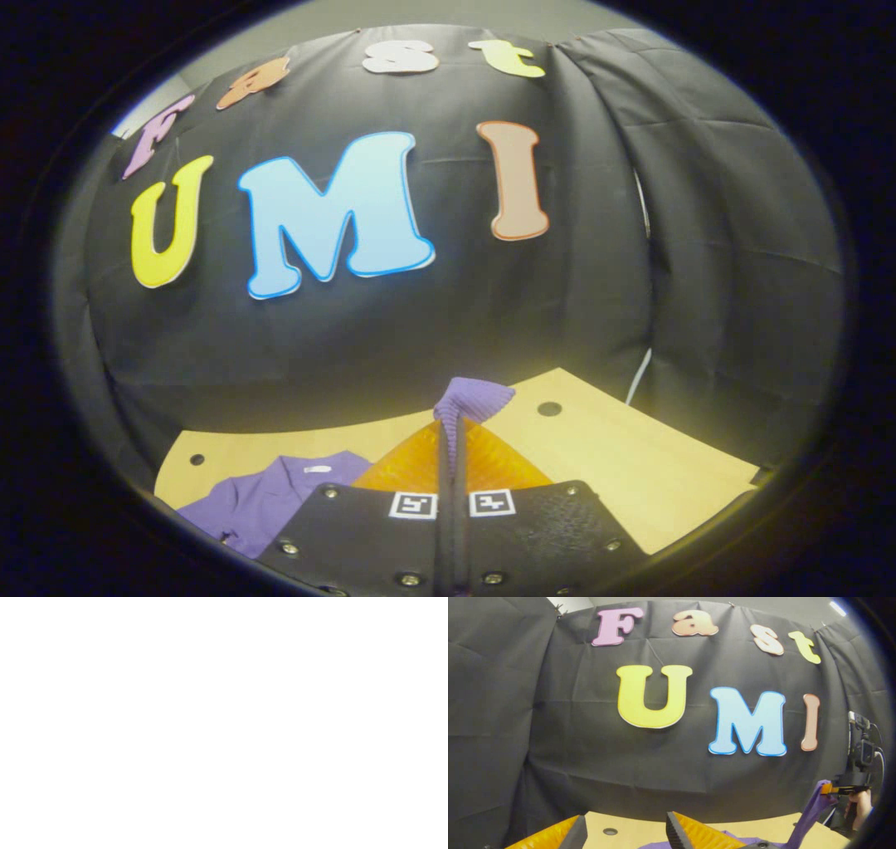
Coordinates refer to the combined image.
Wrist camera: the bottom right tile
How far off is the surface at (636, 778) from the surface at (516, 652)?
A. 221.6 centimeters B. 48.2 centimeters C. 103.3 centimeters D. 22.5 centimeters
C
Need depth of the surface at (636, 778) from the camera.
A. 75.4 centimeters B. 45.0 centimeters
A
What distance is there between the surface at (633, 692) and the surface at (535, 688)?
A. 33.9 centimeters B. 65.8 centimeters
B
